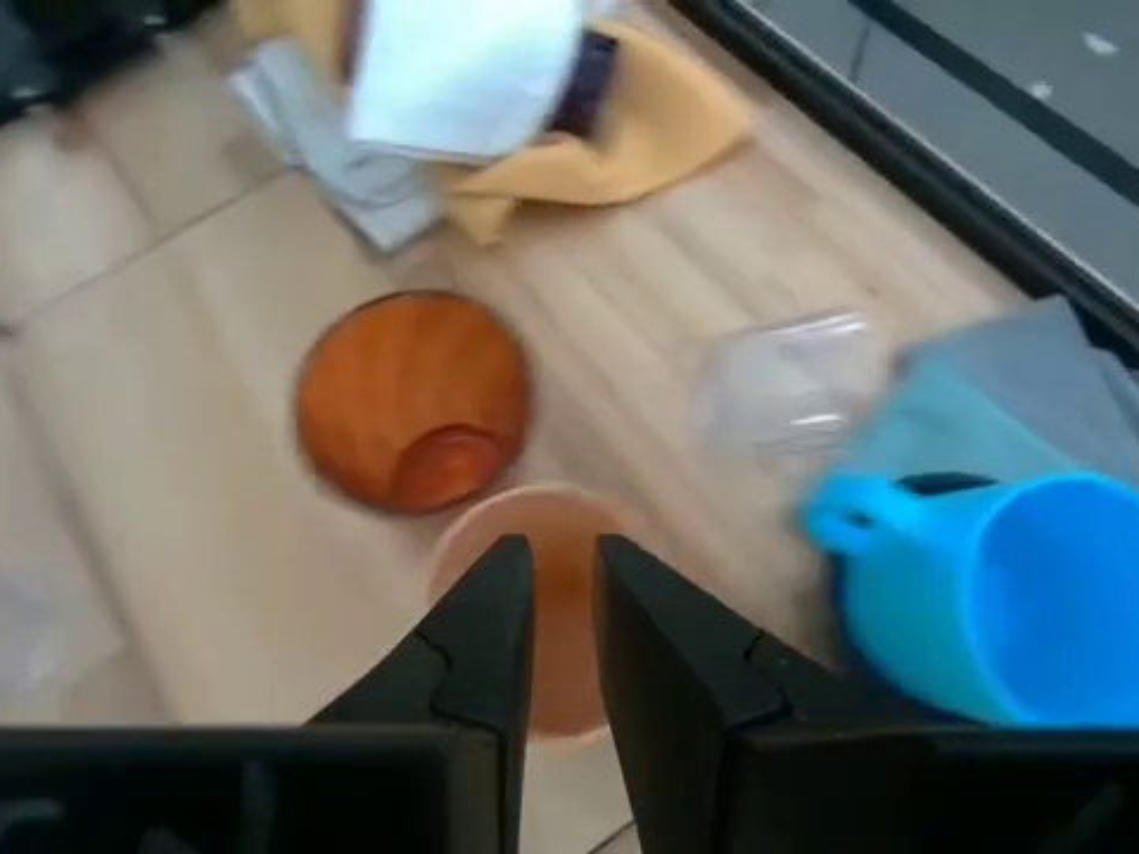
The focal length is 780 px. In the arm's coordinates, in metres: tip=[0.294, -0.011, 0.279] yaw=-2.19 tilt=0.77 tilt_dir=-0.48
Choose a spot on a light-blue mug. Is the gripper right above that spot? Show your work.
Light-blue mug: at (1031, 606)
Where the gripper would land: (596, 705)
Offset right in the image ≈ 0.178 m
Offset up in the image ≈ 0.032 m
Image right, in the arm's axes = (cos(yaw), sin(yaw)) = (cos(-2.19), sin(-2.19)) = (-0.580, -0.814)
Image up, in the arm's axes = (-sin(yaw), cos(yaw)) = (0.814, -0.580)
Move = offset right * image right + offset up * image up = 0.178 * (-0.580, -0.814) + 0.032 * (0.814, -0.580) = (-0.077, -0.163) m
Goal = tip + move = (0.294, -0.011) + (-0.077, -0.163) = (0.217, -0.174) m
Distance to move = sqrt((-0.077)^2 + (-0.163)^2) = 0.180 m
Lined up (within 0.02 m)? 0.180 >= 0.02, so no
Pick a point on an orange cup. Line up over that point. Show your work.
Orange cup: at (549, 511)
Where the gripper would land: (596, 705)
Offset right in the image ≈ -0.012 m
Offset up in the image ≈ 0.051 m
Image right, in the arm's axes = (cos(yaw), sin(yaw)) = (cos(-2.19), sin(-2.19)) = (-0.580, -0.814)
Image up, in the arm's axes = (-sin(yaw), cos(yaw)) = (0.814, -0.580)
Move = offset right * image right + offset up * image up = -0.012 * (-0.580, -0.814) + 0.051 * (0.814, -0.580) = (0.048, -0.020) m
Goal = tip + move = (0.294, -0.011) + (0.048, -0.020) = (0.342, -0.031) m
Distance to move = sqrt(0.048^2 + (-0.020)^2) = 0.052 m
Lined up before moving (within 0.02 m)? 0.052 >= 0.02, so no
